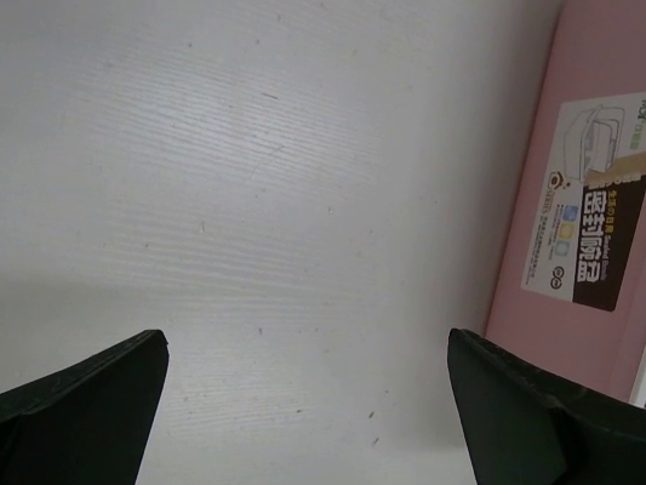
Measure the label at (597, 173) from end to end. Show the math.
Actual span: about 14.8 cm
Edge pixels: (567, 300), (616, 96)
Apparent span = sqrt((616 - 567)^2 + (300 - 96)^2) = 210 px
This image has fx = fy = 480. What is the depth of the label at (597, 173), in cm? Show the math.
Depth = focal length * actual span / apparent span = 480 * 14.8 / 210 = 33.8 cm
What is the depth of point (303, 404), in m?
0.348
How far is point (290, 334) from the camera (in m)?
0.327
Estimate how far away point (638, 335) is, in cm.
29.8
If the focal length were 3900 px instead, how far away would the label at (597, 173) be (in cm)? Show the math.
Depth = focal length * actual span / apparent span = 3900 * 14.8 / 210 = 274.9 cm
